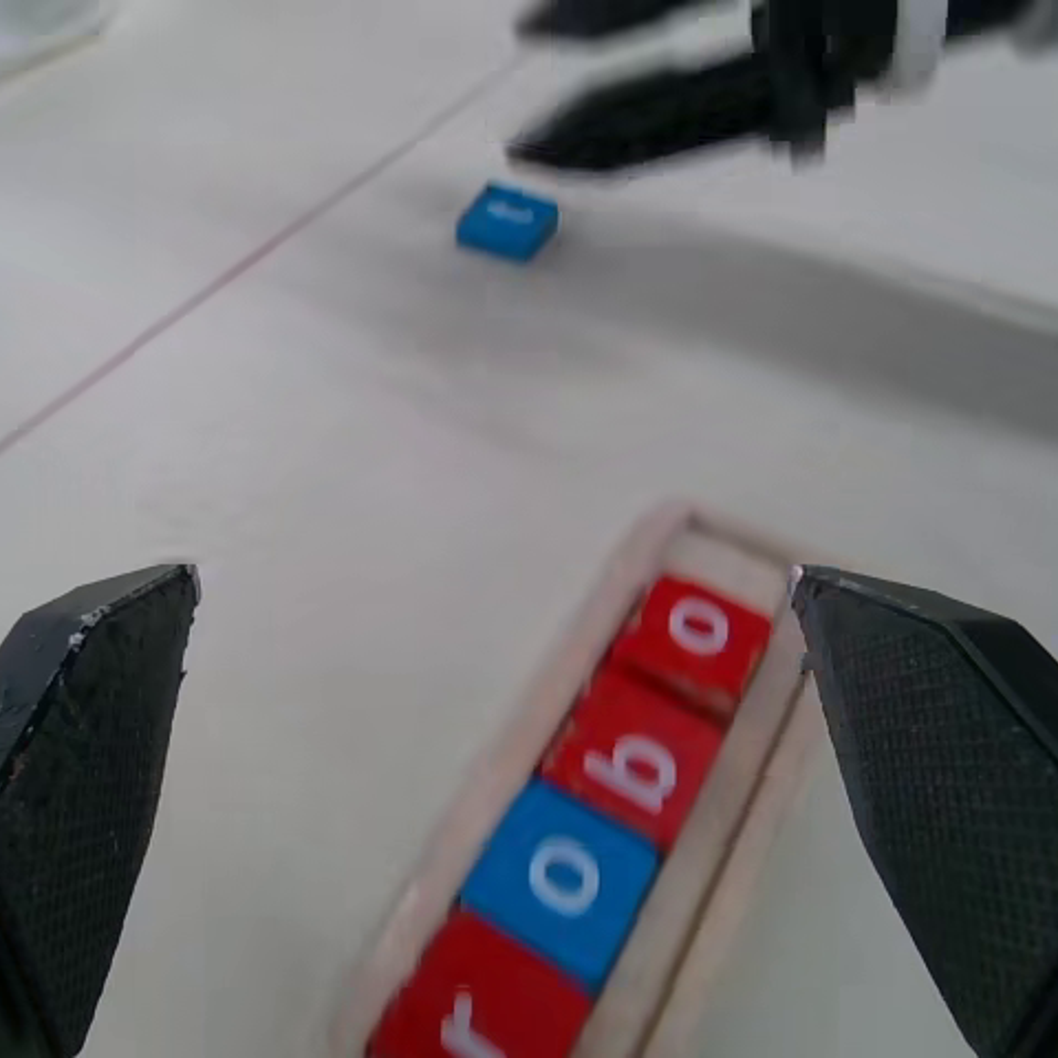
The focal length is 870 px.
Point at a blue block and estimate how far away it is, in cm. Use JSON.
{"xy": [505, 223], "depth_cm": 32.6}
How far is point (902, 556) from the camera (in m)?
0.24
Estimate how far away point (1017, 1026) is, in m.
0.07
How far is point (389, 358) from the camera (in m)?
0.29
